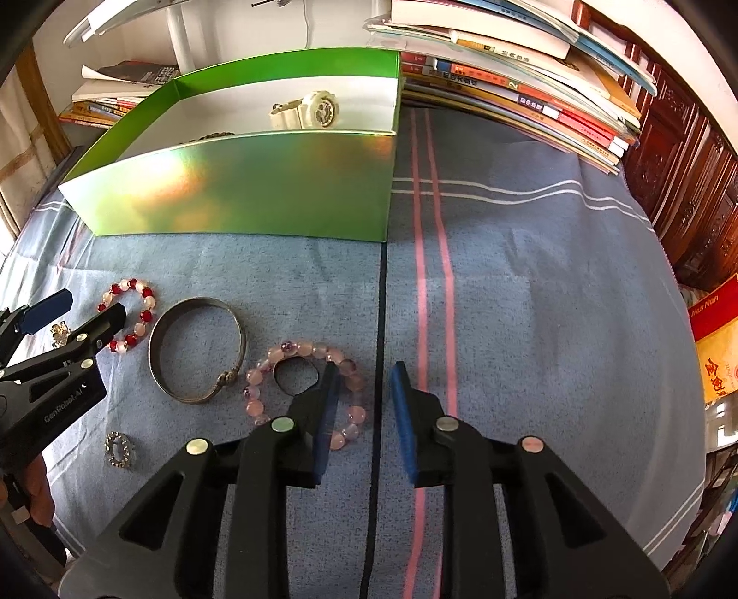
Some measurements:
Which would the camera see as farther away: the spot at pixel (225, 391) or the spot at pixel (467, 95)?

spot at pixel (467, 95)

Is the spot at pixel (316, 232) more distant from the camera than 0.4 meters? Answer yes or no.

No

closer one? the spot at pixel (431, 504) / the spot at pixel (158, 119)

spot at pixel (431, 504)

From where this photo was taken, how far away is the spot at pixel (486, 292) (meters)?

0.145

